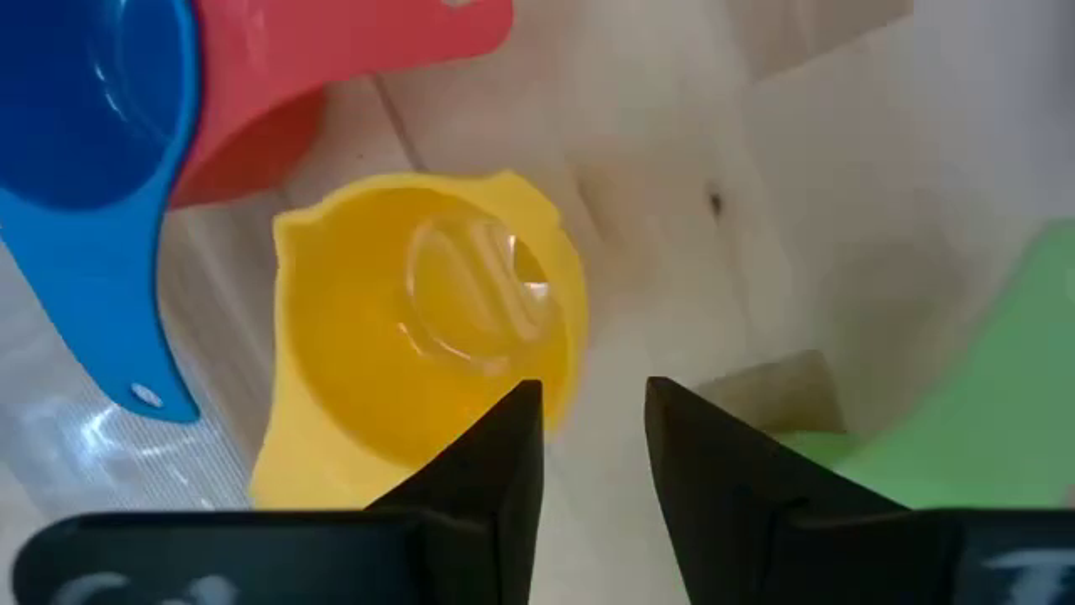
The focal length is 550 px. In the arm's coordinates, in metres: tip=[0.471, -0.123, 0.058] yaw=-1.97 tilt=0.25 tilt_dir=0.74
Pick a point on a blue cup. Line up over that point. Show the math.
Blue cup: pixel (84, 168)
Going straight down, the gripper lands at: (620, 326)
Gap right in the image ~ -0.140 m
Gap up in the image ~ 0.046 m
Image right, in the arm's axes = (cos(yaw), sin(yaw)) = (cos(-1.97), sin(-1.97)) = (-0.389, -0.921)
Image up, in the arm's axes = (-sin(yaw), cos(yaw)) = (0.921, -0.389)
Move = gap right * image right + gap up * image up = -0.140 * (-0.389, -0.921) + 0.046 * (0.921, -0.389) = (0.097, 0.111) m
Target = tip + move = (0.471, -0.123) + (0.097, 0.111) = (0.568, -0.012) m
Length of the move = sqrt(0.097**2 + 0.111**2) = 0.147 m
Lined up before the move (within 0.02 m)? 0.147 >= 0.02, so no
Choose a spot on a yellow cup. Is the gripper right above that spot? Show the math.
Yellow cup: pixel (420, 336)
Going straight down, the gripper lands at: (620, 326)
Gap right in the image ~ -0.062 m
Gap up in the image ~ -0.005 m
Image right, in the arm's axes = (cos(yaw), sin(yaw)) = (cos(-1.97), sin(-1.97)) = (-0.389, -0.921)
Image up, in the arm's axes = (-sin(yaw), cos(yaw)) = (0.921, -0.389)
Move = gap right * image right + gap up * image up = -0.062 * (-0.389, -0.921) + (-0.005) * (0.921, -0.389) = (0.020, 0.059) m
Target = tip + move = (0.471, -0.123) + (0.020, 0.059) = (0.491, -0.064) m
Length of the move = sqrt(0.020**2 + 0.059**2) = 0.062 m
Lined up (within 0.02 m)? 0.062 >= 0.02, so no
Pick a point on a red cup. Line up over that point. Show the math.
Red cup: pixel (336, 68)
Going straight down, the gripper lands at: (620, 326)
Gap right in the image ~ -0.056 m
Gap up in the image ~ 0.066 m
Image right, in the arm's axes = (cos(yaw), sin(yaw)) = (cos(-1.97), sin(-1.97)) = (-0.389, -0.921)
Image up, in the arm's axes = (-sin(yaw), cos(yaw)) = (0.921, -0.389)
Move = gap right * image right + gap up * image up = -0.056 * (-0.389, -0.921) + 0.066 * (0.921, -0.389) = (0.083, 0.026) m
Target = tip + move = (0.471, -0.123) + (0.083, 0.026) = (0.554, -0.097) m
Length of the move = sqrt(0.083**2 + 0.026**2) = 0.087 m
Lined up before the move (within 0.02 m)? 0.087 >= 0.02, so no
